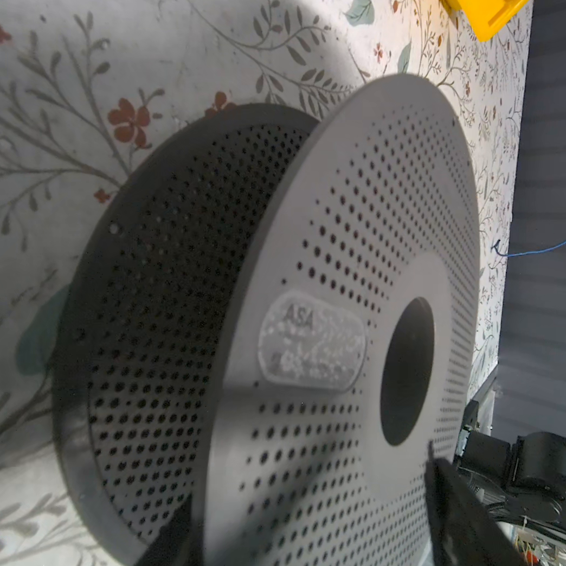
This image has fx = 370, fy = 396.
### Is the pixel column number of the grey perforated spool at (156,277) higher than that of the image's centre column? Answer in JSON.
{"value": "no"}

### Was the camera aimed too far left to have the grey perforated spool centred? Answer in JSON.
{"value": "no"}

